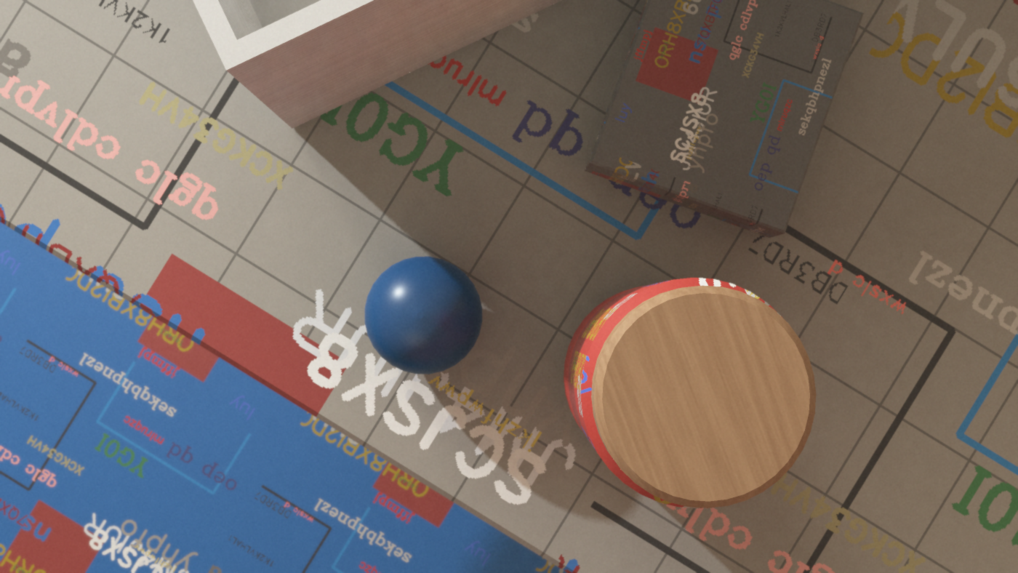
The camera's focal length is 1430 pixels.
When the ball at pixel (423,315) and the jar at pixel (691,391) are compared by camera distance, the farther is the ball.
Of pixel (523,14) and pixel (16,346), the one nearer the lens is pixel (523,14).
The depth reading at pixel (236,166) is 504 millimetres.
